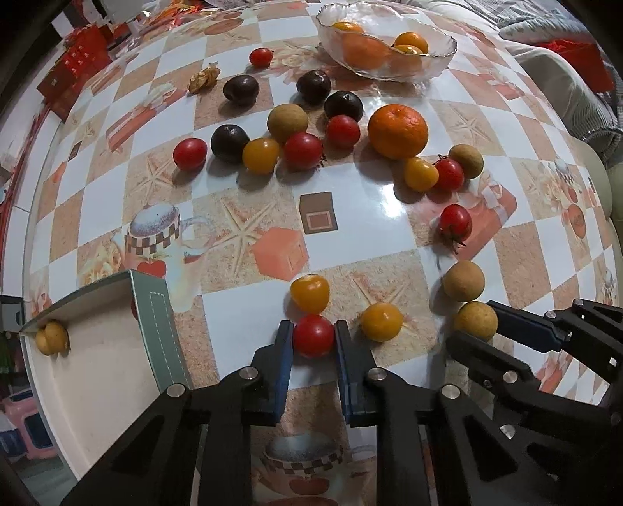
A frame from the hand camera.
depth diff the point at <424, 152> - the point at <433, 345> = 0.02 m
camera-to-point at <111, 313> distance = 0.13 m
camera range to the point at <407, 278> = 0.13 m
relative depth the point at <260, 67> wrt the point at <360, 288> = 0.03 m
camera-to-point at <456, 248> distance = 0.14 m
